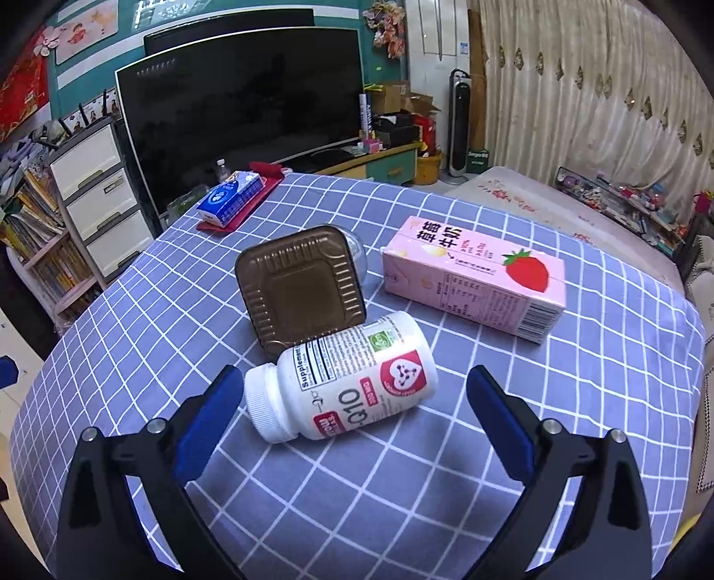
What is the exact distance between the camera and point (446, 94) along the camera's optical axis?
165.2cm

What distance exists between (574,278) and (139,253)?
4.537 ft

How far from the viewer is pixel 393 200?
25.6 centimetres

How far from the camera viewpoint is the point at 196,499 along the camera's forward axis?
0.100 m

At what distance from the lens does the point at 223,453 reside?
0.400 ft

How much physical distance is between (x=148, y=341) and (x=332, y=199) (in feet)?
0.746

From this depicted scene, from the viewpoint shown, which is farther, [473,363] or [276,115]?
[276,115]

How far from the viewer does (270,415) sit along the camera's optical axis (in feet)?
0.330

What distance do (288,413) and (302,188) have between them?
0.264 metres

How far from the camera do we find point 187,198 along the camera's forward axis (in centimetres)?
110.7

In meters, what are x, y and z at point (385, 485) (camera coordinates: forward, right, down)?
(0.109, 0.015, 0.093)

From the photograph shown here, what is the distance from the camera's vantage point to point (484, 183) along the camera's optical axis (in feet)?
5.383

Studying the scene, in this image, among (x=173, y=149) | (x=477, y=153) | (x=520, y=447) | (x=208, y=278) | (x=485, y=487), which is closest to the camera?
(x=520, y=447)

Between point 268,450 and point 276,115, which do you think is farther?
point 276,115

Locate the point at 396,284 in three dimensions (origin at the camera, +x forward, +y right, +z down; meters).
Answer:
(0.185, 0.029, -0.006)

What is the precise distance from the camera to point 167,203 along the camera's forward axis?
43.30 inches

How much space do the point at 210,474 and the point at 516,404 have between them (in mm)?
154
